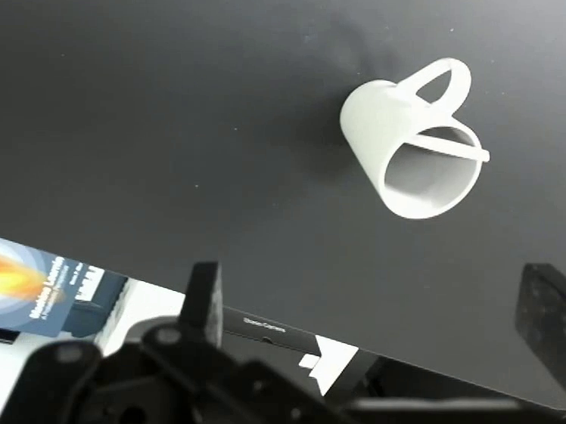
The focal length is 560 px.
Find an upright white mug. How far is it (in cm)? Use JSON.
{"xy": [377, 125], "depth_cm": 45.5}
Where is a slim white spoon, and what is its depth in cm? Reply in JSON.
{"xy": [447, 148], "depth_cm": 44.8}
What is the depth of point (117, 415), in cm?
11.2
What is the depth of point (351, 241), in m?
0.621
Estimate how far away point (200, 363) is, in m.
0.106
